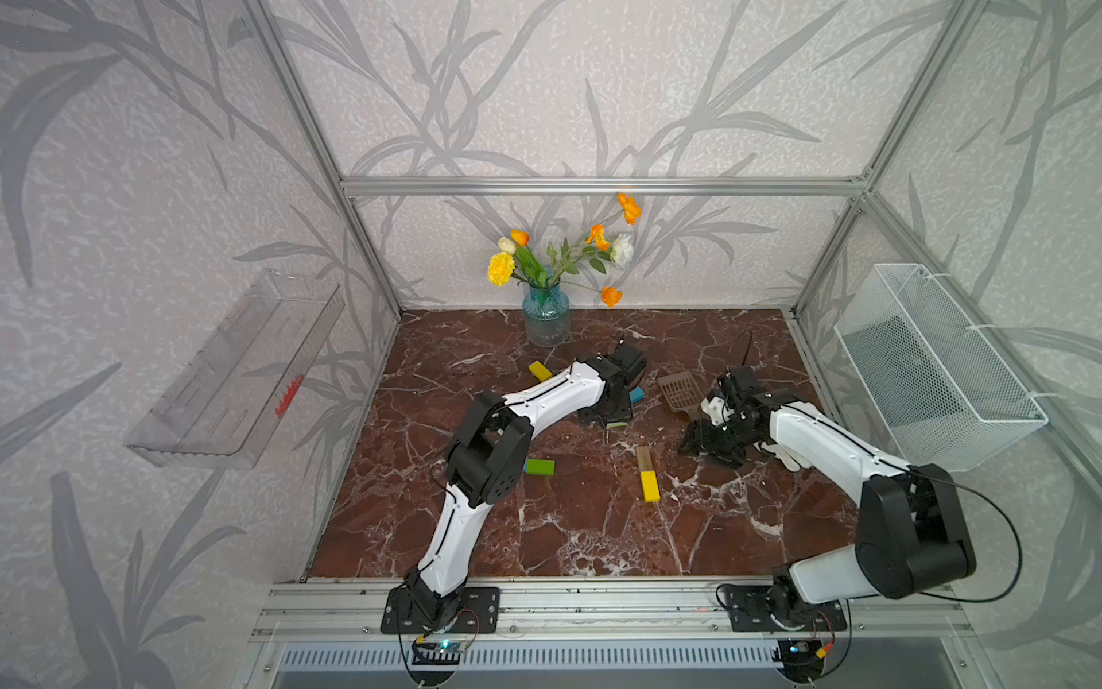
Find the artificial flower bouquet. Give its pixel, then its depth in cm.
(511, 262), 92.4 cm
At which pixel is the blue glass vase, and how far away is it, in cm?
(546, 311), 105.9 cm
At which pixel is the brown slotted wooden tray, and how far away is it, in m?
(683, 393), 1.052 m
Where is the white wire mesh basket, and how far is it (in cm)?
(963, 414), 60.9 cm
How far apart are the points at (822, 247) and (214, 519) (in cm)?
140.0
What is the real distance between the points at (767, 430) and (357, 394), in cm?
95.8
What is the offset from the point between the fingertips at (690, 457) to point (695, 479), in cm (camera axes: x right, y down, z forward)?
2.0, 5.8, 3.8
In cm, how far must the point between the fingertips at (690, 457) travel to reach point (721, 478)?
10.0
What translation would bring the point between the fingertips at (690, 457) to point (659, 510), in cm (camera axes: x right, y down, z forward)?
-6.5, 10.9, -0.5
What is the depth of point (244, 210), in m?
0.721
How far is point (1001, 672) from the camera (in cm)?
69.4
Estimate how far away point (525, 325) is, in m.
1.128
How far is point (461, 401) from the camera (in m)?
1.042
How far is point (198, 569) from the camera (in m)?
0.635
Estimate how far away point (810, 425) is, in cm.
57.6
